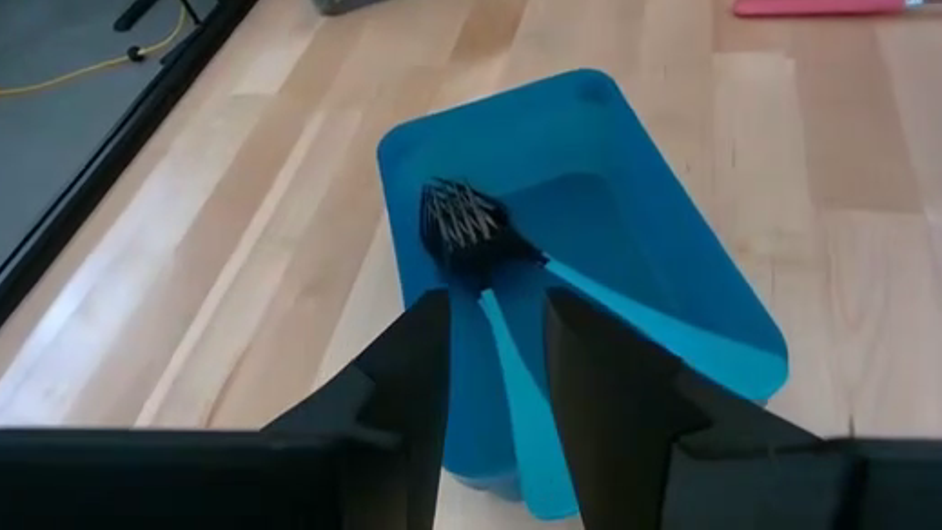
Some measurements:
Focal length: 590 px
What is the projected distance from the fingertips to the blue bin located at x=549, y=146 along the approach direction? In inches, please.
9.0 in in the pointing direction.
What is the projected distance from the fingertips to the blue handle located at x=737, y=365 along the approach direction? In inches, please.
2.7 in in the pointing direction.
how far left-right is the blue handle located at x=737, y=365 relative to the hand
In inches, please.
It comes to 3.5 in to the right.
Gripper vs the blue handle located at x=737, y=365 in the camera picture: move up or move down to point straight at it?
Camera frame says down.
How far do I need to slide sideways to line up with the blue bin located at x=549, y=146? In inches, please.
It comes to 2.0 in to the right.
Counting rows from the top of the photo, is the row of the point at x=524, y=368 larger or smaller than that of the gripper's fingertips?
The row number is larger for the point at x=524, y=368.
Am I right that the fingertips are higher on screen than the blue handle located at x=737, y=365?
Yes.
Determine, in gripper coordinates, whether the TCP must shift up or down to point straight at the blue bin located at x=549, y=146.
Go down.
